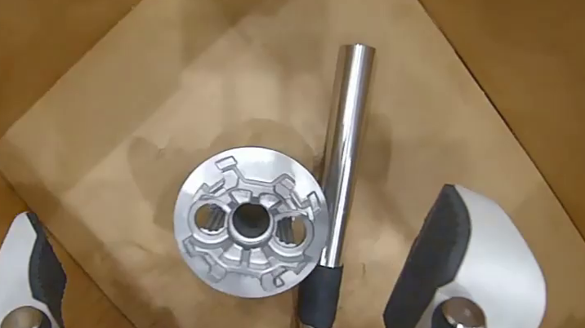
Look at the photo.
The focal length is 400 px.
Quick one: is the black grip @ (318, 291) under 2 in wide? Yes.
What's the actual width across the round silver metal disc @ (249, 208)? Approximately 2.5 in.
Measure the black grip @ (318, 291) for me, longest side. It's about 1.2 in long.
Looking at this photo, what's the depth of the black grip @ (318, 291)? Approximately 7.6 in.
